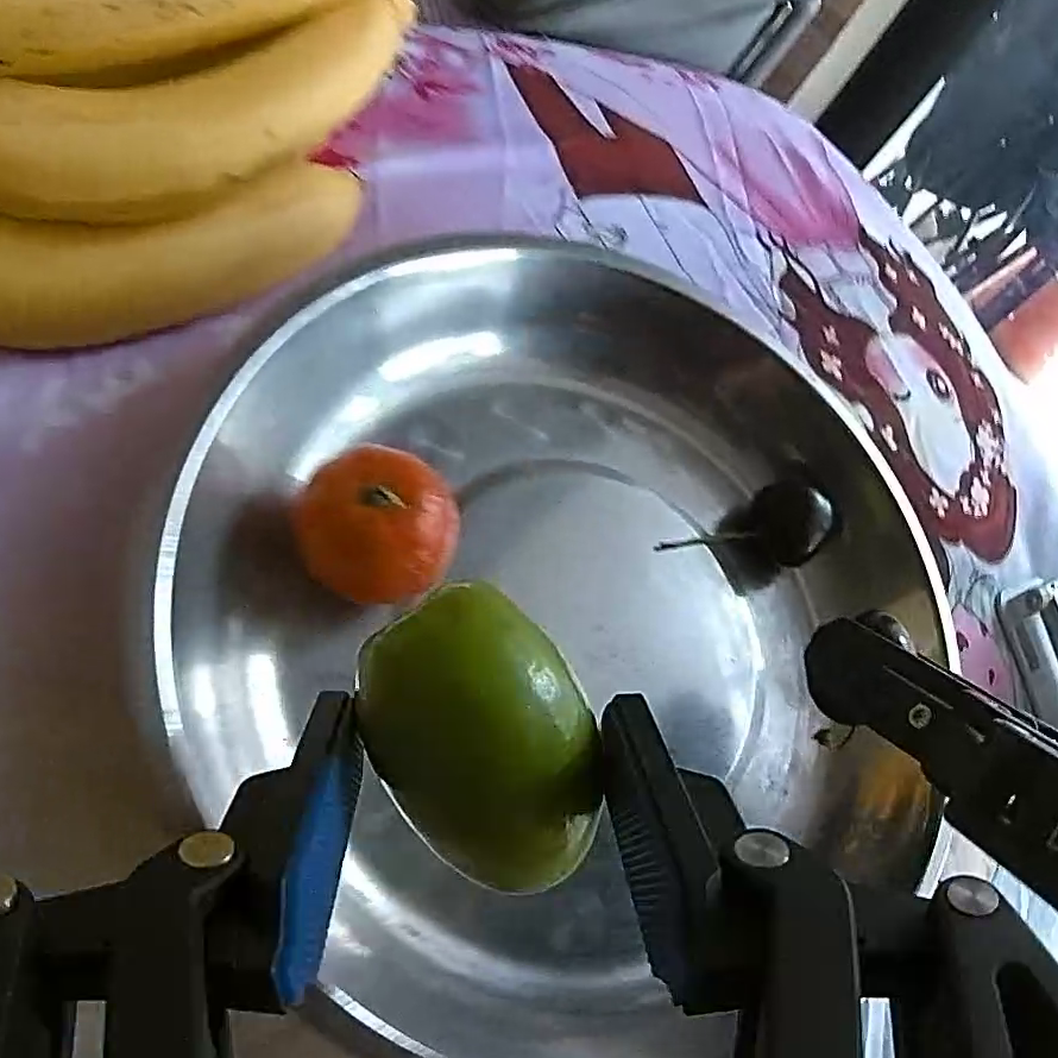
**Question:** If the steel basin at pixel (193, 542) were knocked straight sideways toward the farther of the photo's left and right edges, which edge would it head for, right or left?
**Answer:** Right

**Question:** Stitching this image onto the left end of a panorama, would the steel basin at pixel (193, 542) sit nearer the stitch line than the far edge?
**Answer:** No

